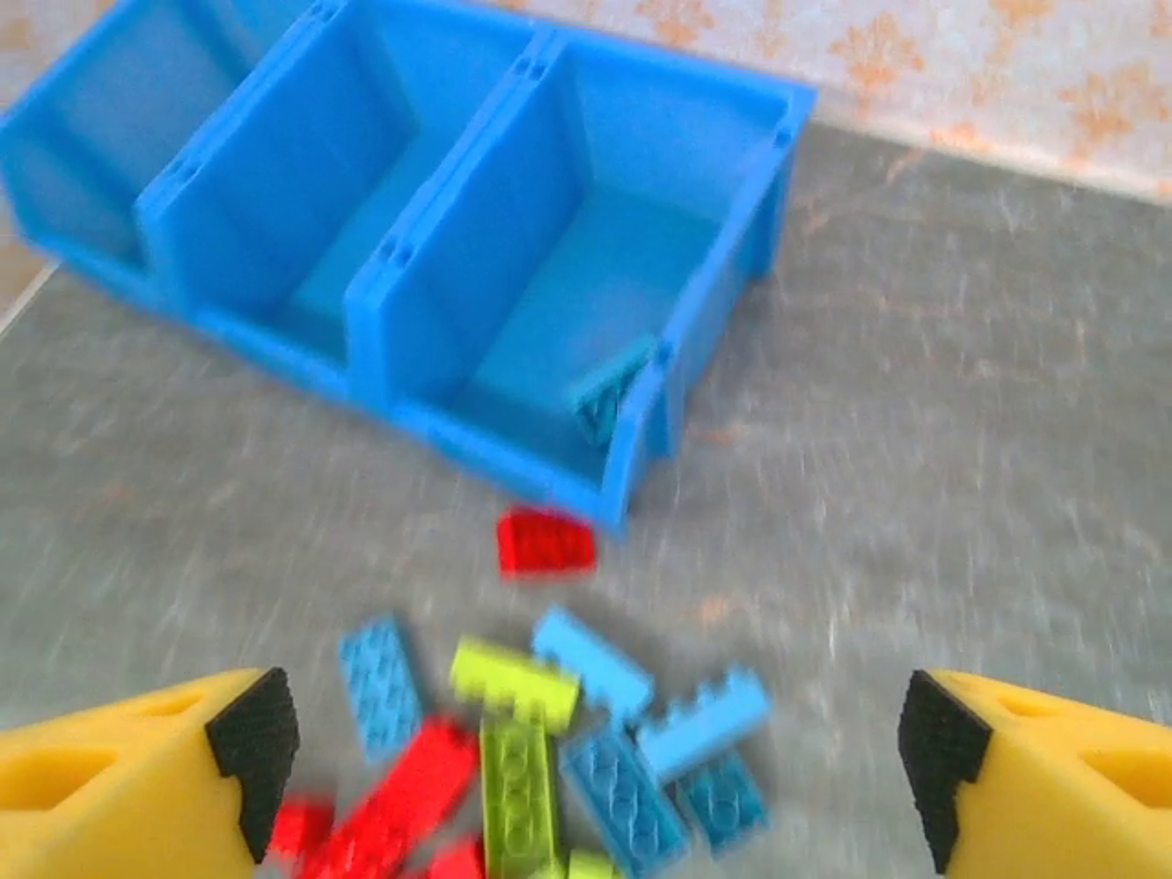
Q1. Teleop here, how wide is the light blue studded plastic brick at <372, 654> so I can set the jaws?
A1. 1.3 in

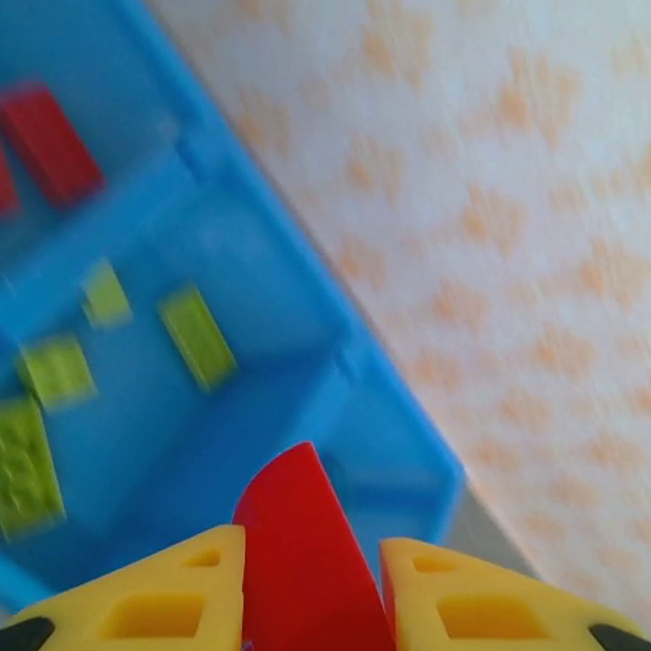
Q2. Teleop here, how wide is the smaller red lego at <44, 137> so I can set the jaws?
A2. 1.4 in

